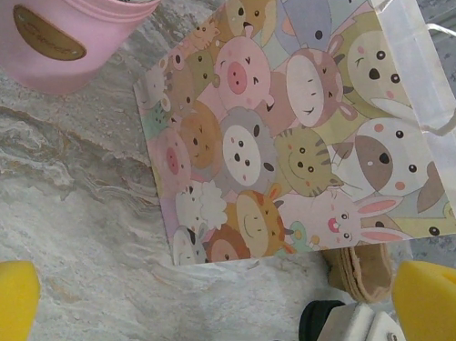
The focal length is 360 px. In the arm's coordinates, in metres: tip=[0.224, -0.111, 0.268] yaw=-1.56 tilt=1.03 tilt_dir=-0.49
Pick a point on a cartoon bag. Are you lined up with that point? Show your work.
Cartoon bag: at (297, 128)
Going straight down, the gripper lands at: (9, 291)
Error right in the picture: about 0.130 m
Error up in the picture: about 0.110 m
Picture right, in the arm's axes = (cos(yaw), sin(yaw)) = (cos(-1.56), sin(-1.56)) = (0.011, -1.000)
Picture up, in the arm's axes = (-sin(yaw), cos(yaw)) = (1.000, 0.011)
Move = error right * picture right + error up * picture up = 0.130 * (0.011, -1.000) + 0.110 * (1.000, 0.011) = (0.111, -0.129) m
Goal = tip + move = (0.224, -0.111) + (0.111, -0.129) = (0.335, -0.240) m
Distance to move = sqrt(0.111^2 + (-0.129)^2) = 0.170 m
Lined up (within 0.02 m)? 0.170 >= 0.02, so no
